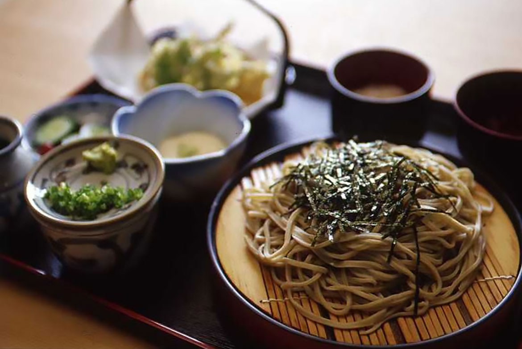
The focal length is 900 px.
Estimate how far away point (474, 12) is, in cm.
96.1
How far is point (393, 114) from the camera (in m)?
0.697
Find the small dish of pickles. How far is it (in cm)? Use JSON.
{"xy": [71, 121], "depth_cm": 77.3}
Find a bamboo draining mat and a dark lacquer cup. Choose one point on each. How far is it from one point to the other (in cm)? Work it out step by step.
Bamboo draining mat: pixel (391, 330), depth: about 55.8 cm
Dark lacquer cup: pixel (379, 94), depth: about 75.5 cm
Gap across the image: about 16.5 cm
Depth gap = 75.5 - 55.8 = 19.7 cm
Distance = sqrt(gap across the image^2 + depth gap^2) = sqrt(16.5^2 + 19.7^2) = 25.7 cm
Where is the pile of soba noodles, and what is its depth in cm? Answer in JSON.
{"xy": [367, 230], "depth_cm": 58.2}
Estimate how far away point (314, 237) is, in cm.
58.0
